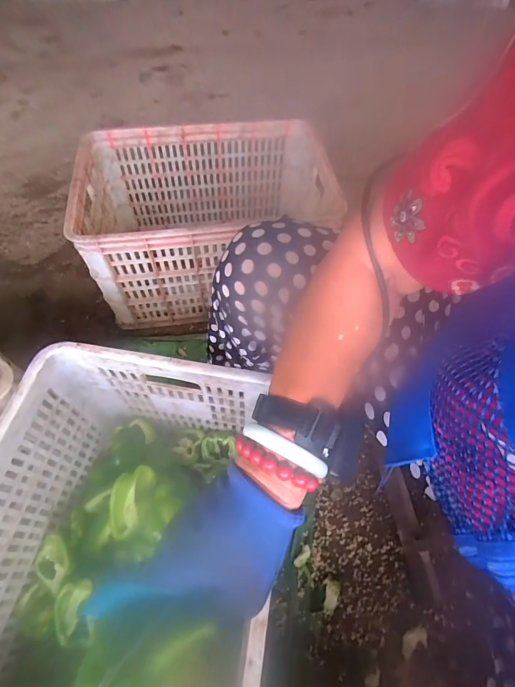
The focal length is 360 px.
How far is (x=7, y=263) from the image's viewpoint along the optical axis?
94.9cm

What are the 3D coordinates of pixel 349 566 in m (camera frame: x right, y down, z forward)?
(0.159, 0.386, 0.621)

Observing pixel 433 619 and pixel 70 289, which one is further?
pixel 70 289

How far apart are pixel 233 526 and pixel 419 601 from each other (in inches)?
21.44

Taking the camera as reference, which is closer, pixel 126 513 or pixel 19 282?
pixel 126 513

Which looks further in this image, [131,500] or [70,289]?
[70,289]

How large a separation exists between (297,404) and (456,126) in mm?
196

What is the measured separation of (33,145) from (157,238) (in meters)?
1.007

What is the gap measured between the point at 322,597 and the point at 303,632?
55 millimetres

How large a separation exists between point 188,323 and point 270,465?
668 mm

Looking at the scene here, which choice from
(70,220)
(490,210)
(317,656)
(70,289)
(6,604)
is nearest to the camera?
(490,210)

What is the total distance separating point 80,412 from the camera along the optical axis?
603 millimetres

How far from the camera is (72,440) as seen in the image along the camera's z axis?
0.593 meters

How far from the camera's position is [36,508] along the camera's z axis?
0.521m

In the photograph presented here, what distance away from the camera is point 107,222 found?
2.798 ft

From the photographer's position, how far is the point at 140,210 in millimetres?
973

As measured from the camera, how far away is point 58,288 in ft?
3.059

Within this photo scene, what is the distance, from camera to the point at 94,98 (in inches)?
56.57

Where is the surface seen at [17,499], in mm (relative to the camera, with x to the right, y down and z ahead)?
(-319, 208, 477)

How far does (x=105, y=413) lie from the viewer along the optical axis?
66.9cm

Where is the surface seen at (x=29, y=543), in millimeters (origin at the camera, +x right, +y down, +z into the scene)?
(-329, 289, 519)

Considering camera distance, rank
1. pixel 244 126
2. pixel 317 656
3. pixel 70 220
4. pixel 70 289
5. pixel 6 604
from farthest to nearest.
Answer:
pixel 70 289
pixel 244 126
pixel 70 220
pixel 317 656
pixel 6 604

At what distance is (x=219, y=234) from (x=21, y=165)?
3.331ft
